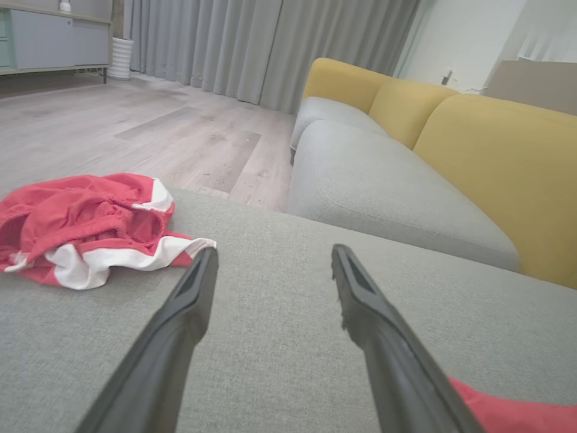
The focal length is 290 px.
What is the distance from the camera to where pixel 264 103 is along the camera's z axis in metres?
3.726

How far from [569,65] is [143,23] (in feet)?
12.807

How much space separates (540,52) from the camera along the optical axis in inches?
62.30

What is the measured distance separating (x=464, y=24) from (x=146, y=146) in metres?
2.330

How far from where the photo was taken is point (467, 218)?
79.6 cm

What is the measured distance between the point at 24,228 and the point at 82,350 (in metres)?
0.138

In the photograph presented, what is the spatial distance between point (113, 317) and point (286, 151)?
204.5 cm

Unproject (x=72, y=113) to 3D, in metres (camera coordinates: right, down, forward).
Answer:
(-1.308, -0.628, 1.701)

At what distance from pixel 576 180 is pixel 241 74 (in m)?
3.529

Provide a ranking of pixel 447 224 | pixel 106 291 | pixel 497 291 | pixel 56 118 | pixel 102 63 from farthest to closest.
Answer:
pixel 102 63, pixel 56 118, pixel 447 224, pixel 497 291, pixel 106 291

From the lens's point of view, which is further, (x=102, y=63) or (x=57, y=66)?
(x=102, y=63)

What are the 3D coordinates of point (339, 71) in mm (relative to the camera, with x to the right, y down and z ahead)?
(459, -1309, 2712)

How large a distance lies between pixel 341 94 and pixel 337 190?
2.329 m

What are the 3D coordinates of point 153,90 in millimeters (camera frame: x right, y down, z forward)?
(-1337, -1251, 2866)

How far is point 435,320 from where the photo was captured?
33.0cm

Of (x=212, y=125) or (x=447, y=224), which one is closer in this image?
(x=447, y=224)

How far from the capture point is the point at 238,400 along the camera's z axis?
0.204 metres

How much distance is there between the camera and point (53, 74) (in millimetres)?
2389

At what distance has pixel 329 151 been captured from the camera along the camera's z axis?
3.378ft

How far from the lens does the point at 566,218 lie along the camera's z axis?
711mm

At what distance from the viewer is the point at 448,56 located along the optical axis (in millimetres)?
2272

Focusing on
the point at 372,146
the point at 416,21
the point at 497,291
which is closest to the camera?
the point at 497,291

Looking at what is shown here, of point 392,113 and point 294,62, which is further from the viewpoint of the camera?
point 294,62
